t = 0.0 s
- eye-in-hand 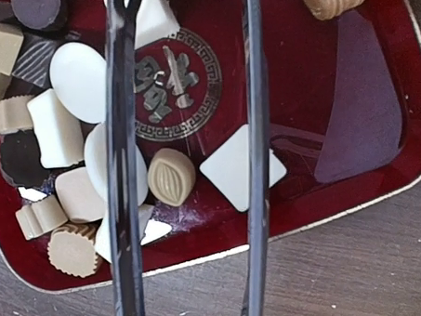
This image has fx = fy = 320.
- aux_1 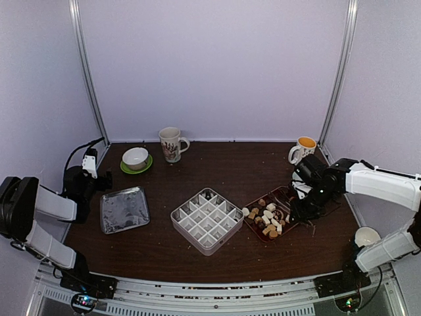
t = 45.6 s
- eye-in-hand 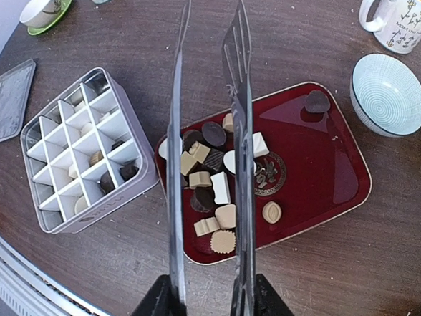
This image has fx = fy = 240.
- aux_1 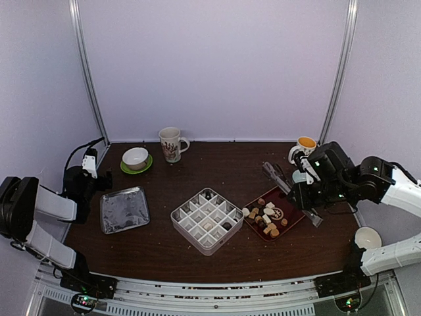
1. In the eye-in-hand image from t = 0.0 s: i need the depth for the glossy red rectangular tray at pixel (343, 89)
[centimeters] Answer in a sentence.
The camera is separated from the glossy red rectangular tray at pixel (343, 89) by 13.9 cm.
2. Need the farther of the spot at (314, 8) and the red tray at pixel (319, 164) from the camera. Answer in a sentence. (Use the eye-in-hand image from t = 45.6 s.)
Measured from the camera, the farther of the spot at (314, 8) and the red tray at pixel (319, 164) is the spot at (314, 8).
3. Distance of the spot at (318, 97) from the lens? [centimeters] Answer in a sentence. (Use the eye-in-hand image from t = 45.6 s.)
The depth at the spot at (318, 97) is 27.9 cm.
